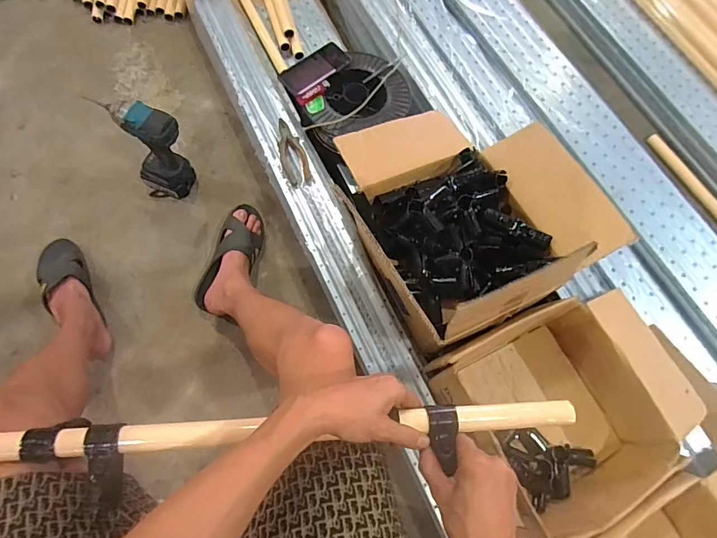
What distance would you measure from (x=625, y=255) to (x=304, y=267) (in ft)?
2.363

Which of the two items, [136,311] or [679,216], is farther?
[679,216]

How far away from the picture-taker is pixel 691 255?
998 millimetres

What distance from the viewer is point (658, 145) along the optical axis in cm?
118.7

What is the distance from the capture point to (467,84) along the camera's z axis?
3.746 ft

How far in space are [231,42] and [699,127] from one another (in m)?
1.191

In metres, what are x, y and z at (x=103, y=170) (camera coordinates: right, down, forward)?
(-0.621, -0.239, 1.054)

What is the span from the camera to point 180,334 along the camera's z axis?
0.934 m

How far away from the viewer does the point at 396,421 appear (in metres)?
0.469

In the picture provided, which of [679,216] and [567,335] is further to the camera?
[679,216]

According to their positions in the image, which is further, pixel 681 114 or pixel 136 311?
pixel 681 114

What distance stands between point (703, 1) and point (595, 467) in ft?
4.361

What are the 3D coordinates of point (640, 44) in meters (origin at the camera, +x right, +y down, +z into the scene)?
(0.781, -0.622, 1.229)

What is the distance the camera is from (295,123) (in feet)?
3.203

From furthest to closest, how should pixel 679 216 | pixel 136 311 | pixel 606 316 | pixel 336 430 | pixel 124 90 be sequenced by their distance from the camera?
1. pixel 124 90
2. pixel 679 216
3. pixel 136 311
4. pixel 606 316
5. pixel 336 430

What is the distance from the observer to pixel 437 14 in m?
1.226

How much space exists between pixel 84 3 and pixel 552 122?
1.339 m

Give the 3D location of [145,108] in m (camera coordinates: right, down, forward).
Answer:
(-0.417, -0.313, 0.849)

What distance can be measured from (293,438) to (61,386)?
0.386m

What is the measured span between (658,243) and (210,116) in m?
1.130

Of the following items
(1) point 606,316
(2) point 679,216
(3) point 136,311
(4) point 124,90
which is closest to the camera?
(1) point 606,316

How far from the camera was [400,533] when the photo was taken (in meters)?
0.450

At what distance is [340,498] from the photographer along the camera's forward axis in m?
0.437
